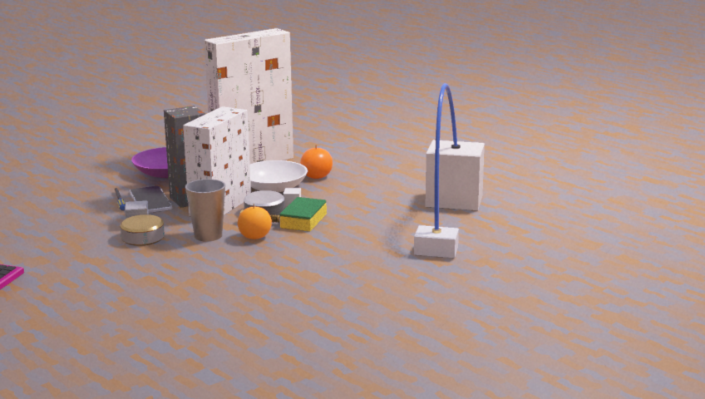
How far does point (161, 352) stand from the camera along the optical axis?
177.5cm

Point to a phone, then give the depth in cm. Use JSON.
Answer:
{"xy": [152, 198], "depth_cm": 240.3}

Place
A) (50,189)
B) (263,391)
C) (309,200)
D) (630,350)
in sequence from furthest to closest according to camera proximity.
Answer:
(50,189), (309,200), (630,350), (263,391)

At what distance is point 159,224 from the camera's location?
219.1 cm

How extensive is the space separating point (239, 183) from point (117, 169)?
0.390 m

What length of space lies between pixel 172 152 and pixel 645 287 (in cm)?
100.8

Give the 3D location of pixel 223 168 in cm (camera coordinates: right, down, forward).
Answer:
(-26.7, -6.4, 229.9)

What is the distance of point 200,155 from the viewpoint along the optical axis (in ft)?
7.410

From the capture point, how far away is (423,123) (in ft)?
9.608

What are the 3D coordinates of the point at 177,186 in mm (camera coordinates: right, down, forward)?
(-372, -27, 2363)

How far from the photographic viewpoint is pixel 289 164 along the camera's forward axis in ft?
8.297

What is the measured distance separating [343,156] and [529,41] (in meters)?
1.372

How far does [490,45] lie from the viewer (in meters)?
3.764

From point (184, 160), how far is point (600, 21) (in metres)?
2.256

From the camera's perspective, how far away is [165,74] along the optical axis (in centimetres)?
343.4

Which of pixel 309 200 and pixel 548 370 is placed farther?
pixel 309 200

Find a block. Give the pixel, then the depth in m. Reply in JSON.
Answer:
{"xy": [291, 195], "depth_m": 2.353}

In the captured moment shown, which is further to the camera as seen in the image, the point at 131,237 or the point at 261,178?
the point at 261,178

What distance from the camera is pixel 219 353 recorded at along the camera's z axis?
177.1 cm
